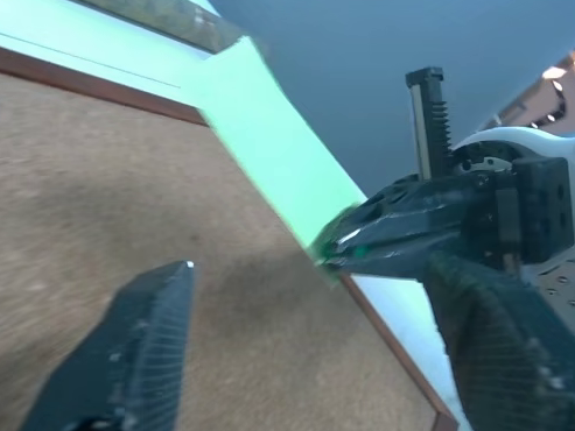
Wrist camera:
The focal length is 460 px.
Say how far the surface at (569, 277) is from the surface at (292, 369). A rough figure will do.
188 mm.
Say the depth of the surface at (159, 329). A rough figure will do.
72 mm.
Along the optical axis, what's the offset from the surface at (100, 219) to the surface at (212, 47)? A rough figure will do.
326 mm.
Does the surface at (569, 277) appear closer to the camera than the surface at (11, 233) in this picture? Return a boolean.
False
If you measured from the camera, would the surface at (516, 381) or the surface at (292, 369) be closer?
The surface at (516, 381).
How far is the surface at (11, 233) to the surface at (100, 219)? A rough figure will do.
44 mm.
